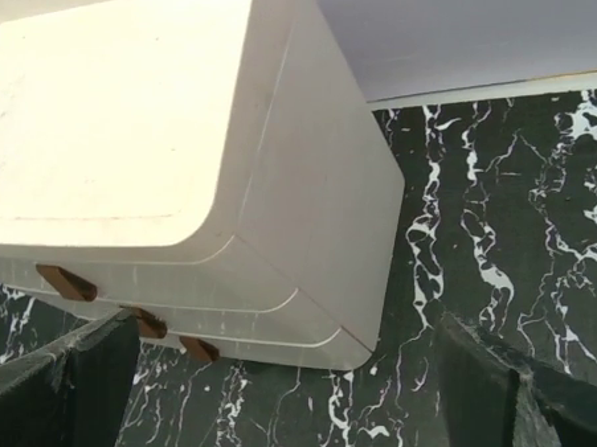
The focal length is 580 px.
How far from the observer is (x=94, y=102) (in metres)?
0.36

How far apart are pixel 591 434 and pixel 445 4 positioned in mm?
457

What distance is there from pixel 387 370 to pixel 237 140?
25.3 centimetres

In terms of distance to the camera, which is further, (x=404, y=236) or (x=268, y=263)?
(x=404, y=236)

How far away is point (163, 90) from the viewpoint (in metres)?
0.34

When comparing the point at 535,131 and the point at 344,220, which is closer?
the point at 344,220

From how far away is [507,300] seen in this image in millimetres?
438

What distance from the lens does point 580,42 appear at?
1.555 ft

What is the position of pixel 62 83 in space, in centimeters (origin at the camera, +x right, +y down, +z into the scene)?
(-15.3, -9.0, 38.1)

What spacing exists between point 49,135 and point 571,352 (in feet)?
1.26

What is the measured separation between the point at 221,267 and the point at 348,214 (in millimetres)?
137

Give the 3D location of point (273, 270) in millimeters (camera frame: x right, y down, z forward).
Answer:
(-14, 26, 320)

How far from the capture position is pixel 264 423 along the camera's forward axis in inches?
18.66

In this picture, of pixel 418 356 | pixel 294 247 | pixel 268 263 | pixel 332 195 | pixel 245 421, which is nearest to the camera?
pixel 268 263

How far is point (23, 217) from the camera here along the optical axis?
1.053 ft

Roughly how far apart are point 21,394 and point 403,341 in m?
0.40

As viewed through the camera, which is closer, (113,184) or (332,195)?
(113,184)

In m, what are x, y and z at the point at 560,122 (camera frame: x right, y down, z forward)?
(0.223, -0.086, 0.487)

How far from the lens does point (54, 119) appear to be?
1.208 feet

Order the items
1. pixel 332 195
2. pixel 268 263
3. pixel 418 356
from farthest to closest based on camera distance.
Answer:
pixel 418 356 > pixel 332 195 > pixel 268 263

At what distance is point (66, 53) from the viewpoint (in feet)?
1.29

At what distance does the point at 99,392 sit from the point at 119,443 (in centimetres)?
45.1

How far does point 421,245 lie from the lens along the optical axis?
48.9cm
